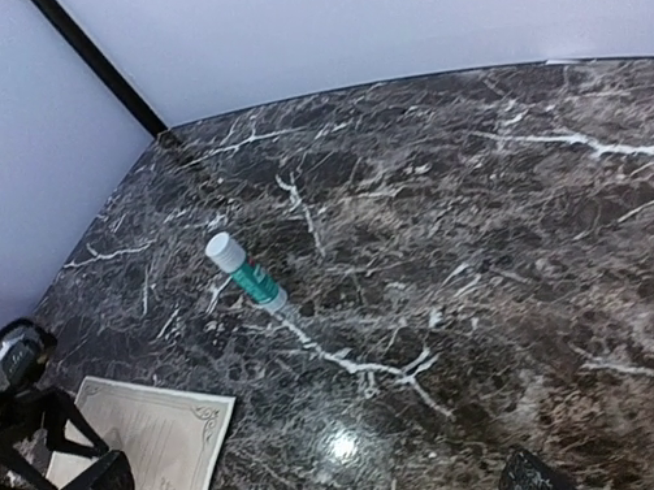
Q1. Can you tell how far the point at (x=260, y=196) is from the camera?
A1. About 526mm

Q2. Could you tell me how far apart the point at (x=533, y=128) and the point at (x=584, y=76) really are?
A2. About 99mm

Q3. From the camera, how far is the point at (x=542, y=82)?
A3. About 413mm

